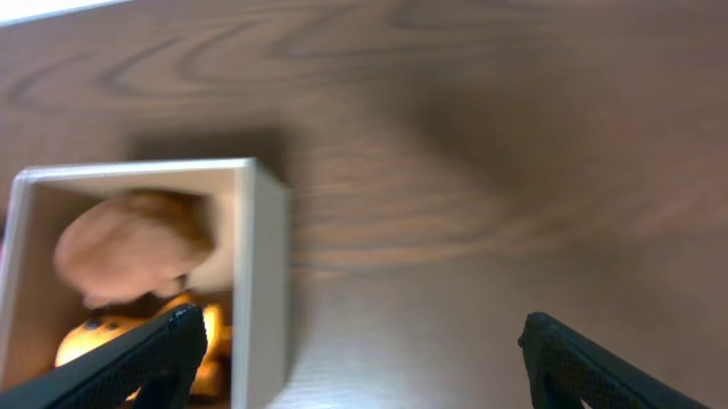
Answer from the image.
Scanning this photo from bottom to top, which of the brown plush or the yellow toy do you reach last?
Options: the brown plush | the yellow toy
the brown plush

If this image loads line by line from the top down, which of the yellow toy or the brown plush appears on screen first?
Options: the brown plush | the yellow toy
the brown plush

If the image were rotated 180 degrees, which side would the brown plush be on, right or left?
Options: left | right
right

